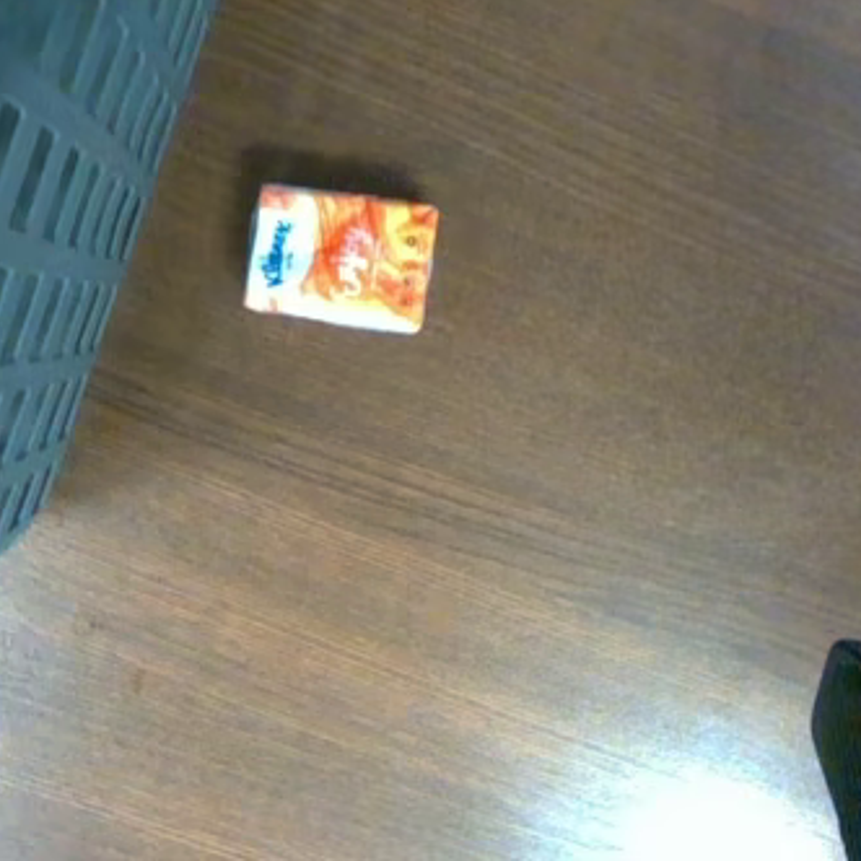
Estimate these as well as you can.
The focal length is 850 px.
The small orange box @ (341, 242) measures 7.2 centimeters across.
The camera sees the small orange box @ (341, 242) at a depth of 34.8 centimeters.
